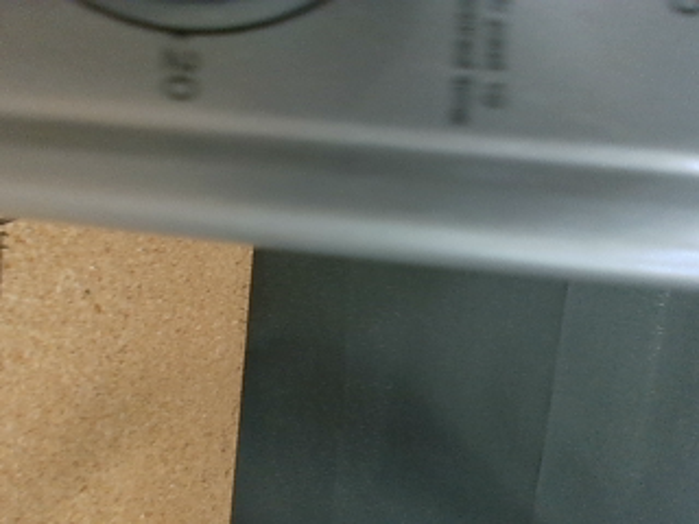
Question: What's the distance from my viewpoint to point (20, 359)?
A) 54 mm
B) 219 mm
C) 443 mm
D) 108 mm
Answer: B

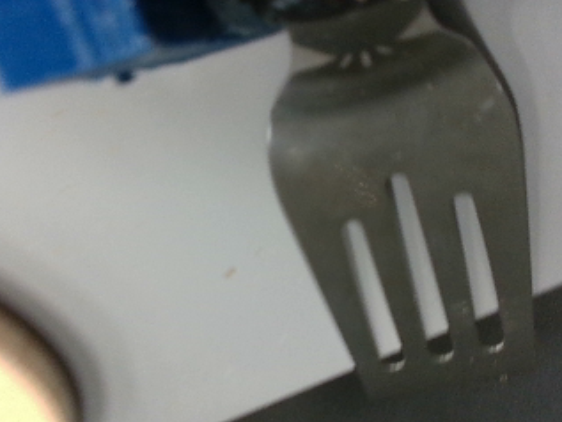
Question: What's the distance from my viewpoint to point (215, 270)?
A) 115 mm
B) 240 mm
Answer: A

